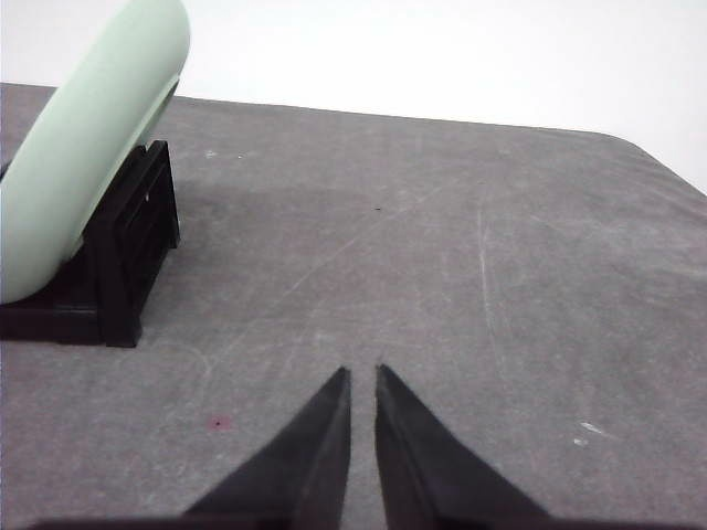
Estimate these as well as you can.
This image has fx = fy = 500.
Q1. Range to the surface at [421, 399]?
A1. approximately 277 mm

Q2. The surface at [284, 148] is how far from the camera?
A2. approximately 567 mm

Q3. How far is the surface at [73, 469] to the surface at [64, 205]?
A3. approximately 116 mm

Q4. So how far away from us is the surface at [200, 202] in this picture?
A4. approximately 439 mm

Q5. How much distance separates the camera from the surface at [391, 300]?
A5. approximately 350 mm

